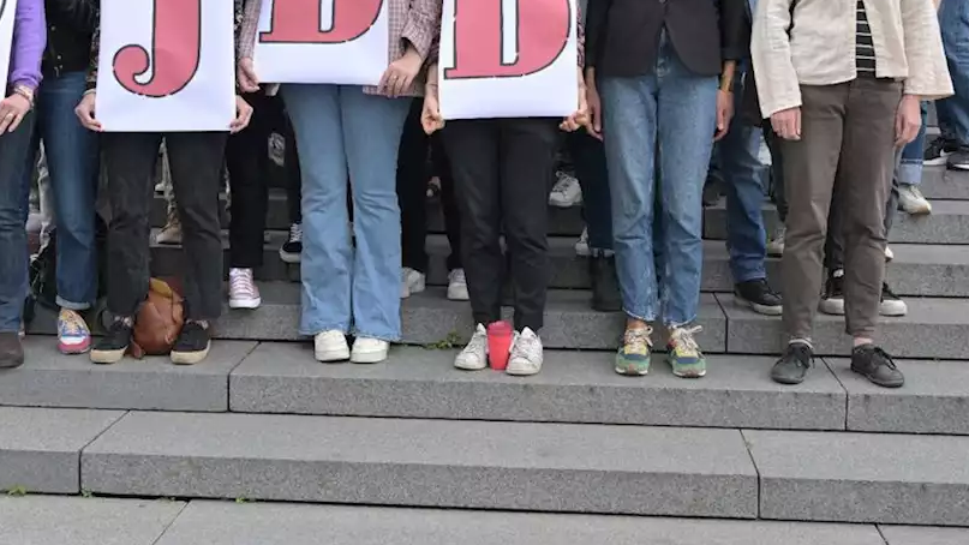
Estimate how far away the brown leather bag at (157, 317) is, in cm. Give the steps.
Opposite edges: (168, 281), (139, 358)
Physical span ≈ 35.5 cm
Span in the image = sqrt((168 - 139)^2 + (358 - 281)^2) = 82 px
Focal length ≈ 1100 px
Distance = focal length * physical span / span in the image = 1100 * 35.5 / 82 = 476.2 cm
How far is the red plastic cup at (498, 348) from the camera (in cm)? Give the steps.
Opposite edges: (500, 320), (500, 370)
Physical span ≈ 21.2 cm
Span in the image = 370 - 320 = 50 px
Distance = focal length * physical span / span in the image = 1100 * 21.2 / 50 = 466.4 cm
